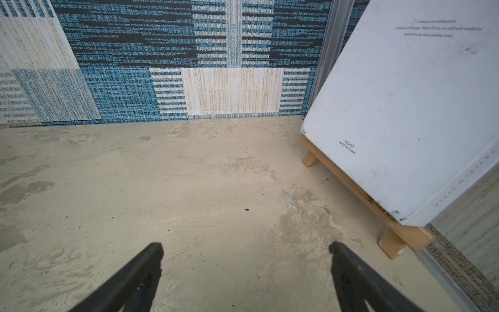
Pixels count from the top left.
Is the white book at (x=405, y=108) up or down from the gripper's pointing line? Up
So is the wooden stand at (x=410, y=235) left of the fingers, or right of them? Right
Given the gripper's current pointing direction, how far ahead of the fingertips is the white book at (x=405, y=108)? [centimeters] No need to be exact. 12 centimeters
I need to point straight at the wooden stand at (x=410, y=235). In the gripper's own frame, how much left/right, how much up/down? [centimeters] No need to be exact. 16 centimeters to the right; 6 centimeters down
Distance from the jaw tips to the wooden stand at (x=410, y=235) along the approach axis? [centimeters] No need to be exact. 6 centimeters
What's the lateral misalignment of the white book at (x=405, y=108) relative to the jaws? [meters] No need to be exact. 0.16 meters to the right
